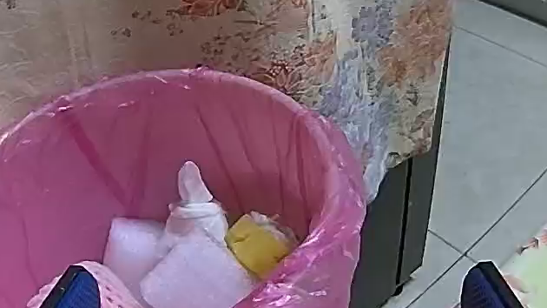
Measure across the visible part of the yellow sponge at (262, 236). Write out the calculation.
True size ≈ 3.2 cm
Edge pixels: (239, 260), (276, 223)
Size in pixels = √((276 - 239)² + (260 - 223)²) = 52 px
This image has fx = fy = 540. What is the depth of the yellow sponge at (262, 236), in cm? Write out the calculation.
Depth = focal length × true size / size in pixels = 540 × 3.2 / 52 = 33.2 cm
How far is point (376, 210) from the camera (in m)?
0.748
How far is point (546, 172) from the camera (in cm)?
118.3
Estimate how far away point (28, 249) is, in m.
0.352
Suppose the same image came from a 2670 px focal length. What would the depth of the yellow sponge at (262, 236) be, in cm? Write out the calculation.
Depth = focal length × true size / size in pixels = 2670 × 3.2 / 52 = 164.3 cm
